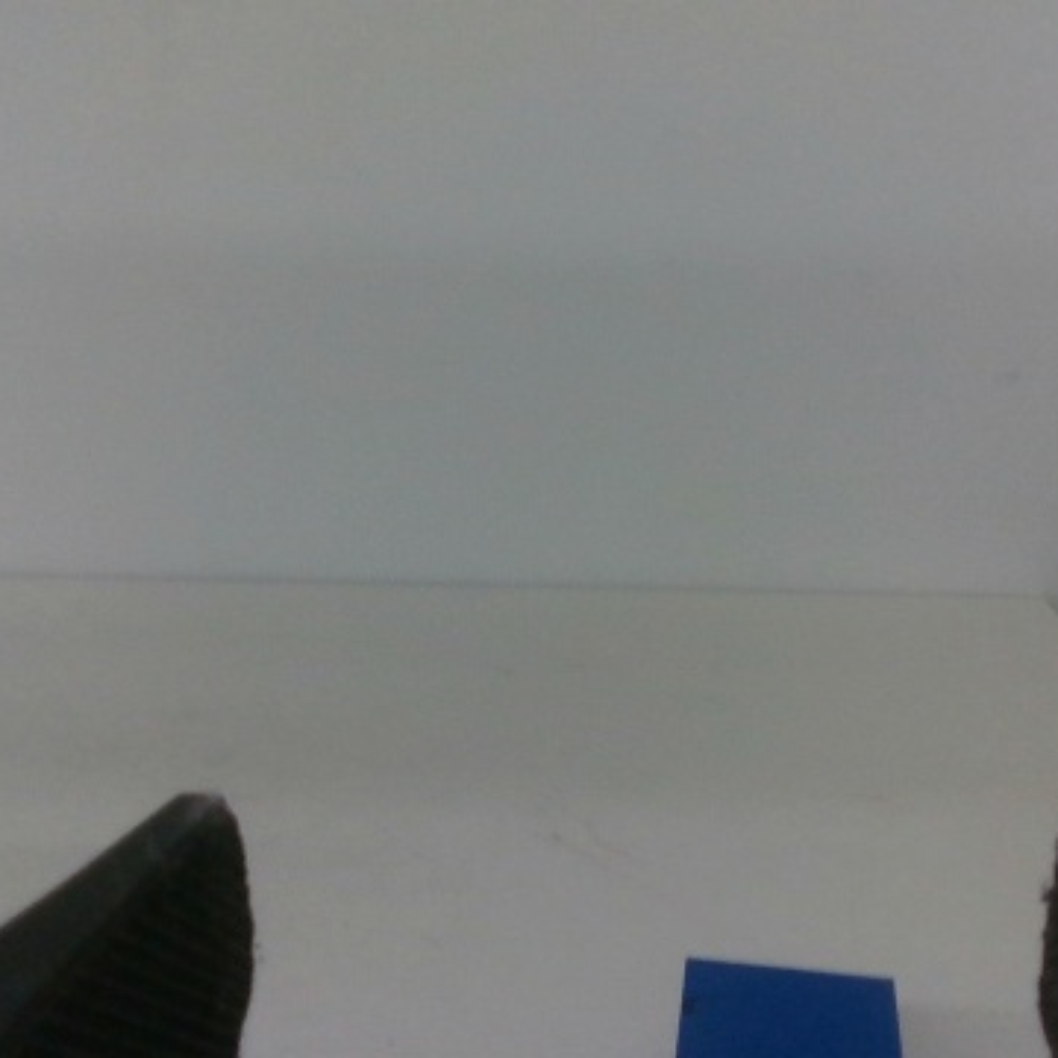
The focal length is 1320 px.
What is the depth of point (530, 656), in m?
0.595
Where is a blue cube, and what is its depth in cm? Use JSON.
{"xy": [792, 1009], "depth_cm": 33.0}
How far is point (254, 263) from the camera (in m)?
0.620
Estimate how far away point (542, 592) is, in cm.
66.4
